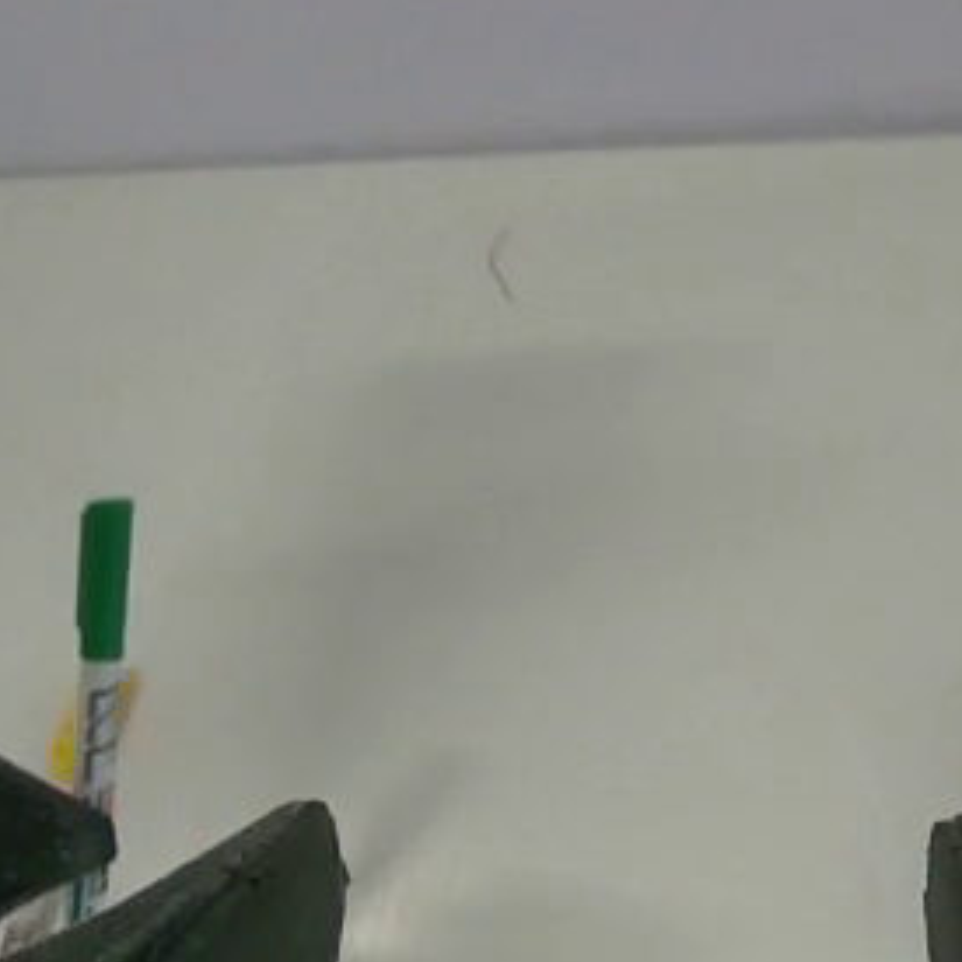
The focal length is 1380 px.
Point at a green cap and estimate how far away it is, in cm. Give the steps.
Location: (106, 533)
Edge pixels: (104, 501), (104, 659)
Apparent size = 659 − 501 = 158 px
True size ≈ 4.0 cm
Depth = focal length × true size ÷ apparent size = 1380 × 4.0 ÷ 158 = 34.9 cm
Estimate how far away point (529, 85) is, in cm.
50.2
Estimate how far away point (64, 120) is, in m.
0.551
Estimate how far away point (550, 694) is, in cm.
41.6
